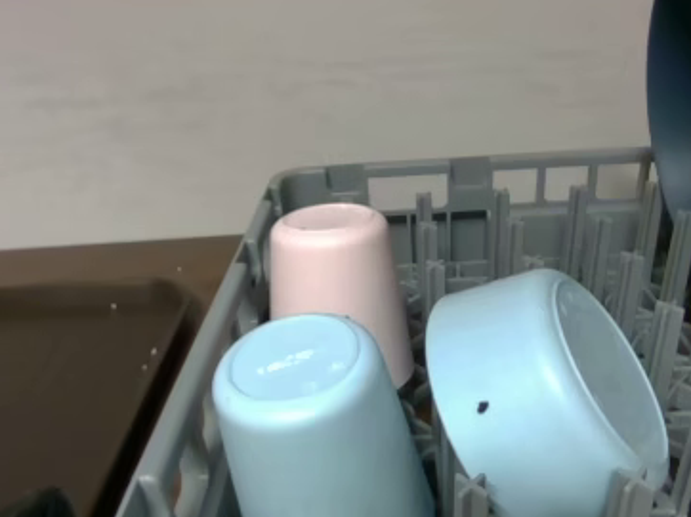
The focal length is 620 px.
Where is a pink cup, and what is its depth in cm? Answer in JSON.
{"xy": [331, 248], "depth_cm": 27.7}
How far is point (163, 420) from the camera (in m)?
0.227
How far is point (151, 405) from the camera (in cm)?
39.4
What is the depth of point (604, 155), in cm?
45.9
